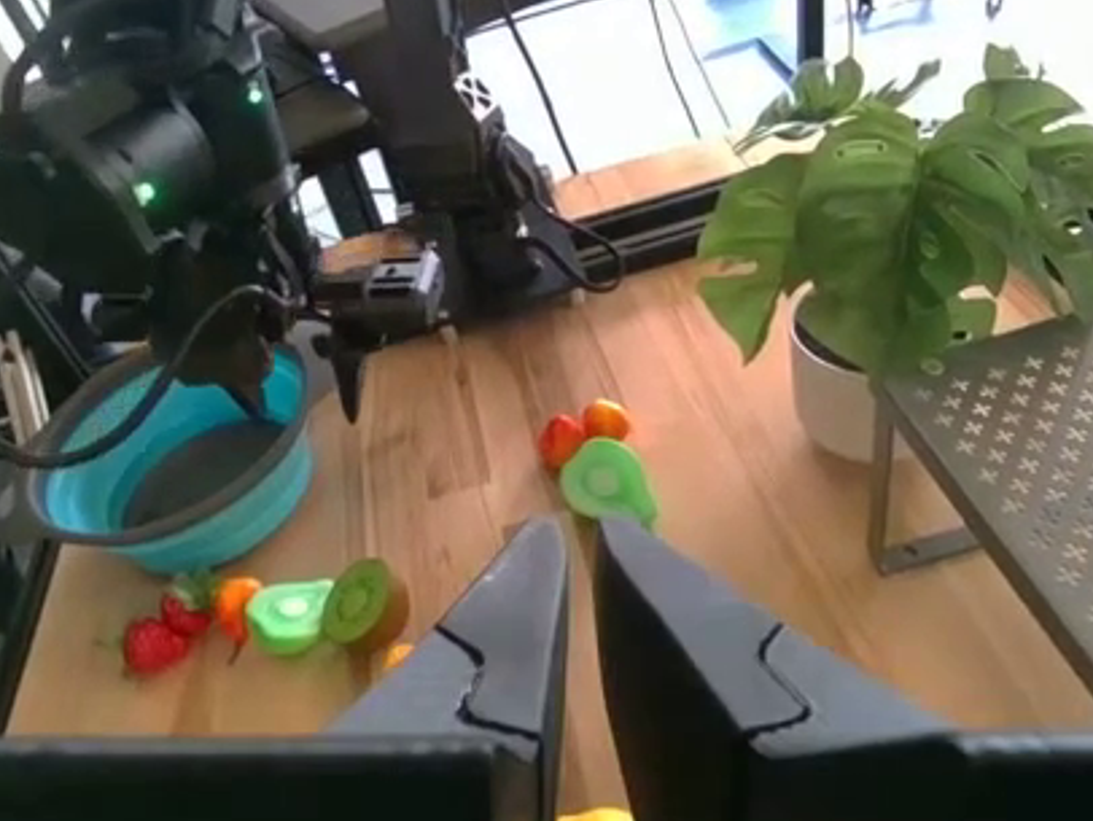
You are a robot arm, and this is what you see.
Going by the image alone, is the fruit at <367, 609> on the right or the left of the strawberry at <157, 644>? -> Right.
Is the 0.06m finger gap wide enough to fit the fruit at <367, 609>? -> Yes.
